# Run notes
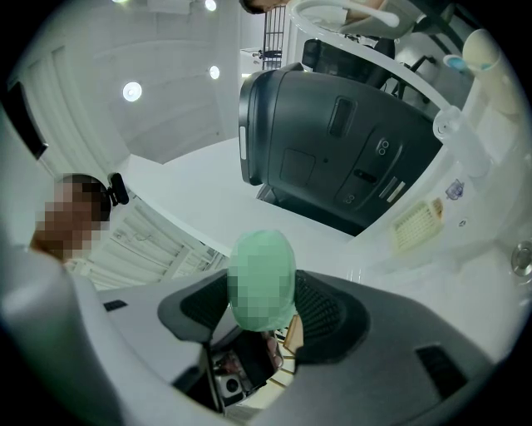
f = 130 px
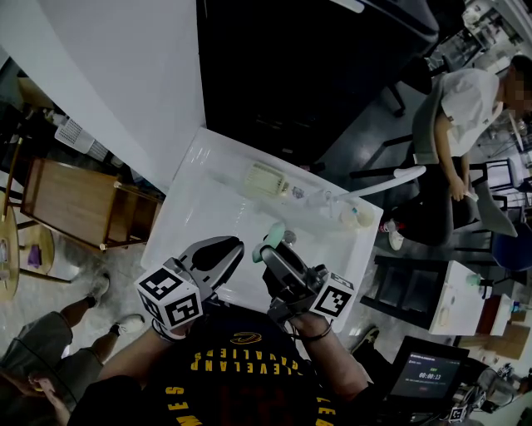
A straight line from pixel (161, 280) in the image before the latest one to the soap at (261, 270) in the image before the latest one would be 334.0 cm long.
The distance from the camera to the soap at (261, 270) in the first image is 9.0 cm.
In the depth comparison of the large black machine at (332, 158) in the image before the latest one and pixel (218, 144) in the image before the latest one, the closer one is the large black machine at (332, 158) in the image before the latest one.
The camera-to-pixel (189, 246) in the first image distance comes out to 238.8 cm.
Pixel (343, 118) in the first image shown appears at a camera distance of 28.6 cm.
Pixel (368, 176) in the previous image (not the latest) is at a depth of 35.9 cm.
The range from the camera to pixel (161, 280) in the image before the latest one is 206.9 cm.
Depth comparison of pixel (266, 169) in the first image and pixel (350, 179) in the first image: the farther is pixel (266, 169) in the first image.
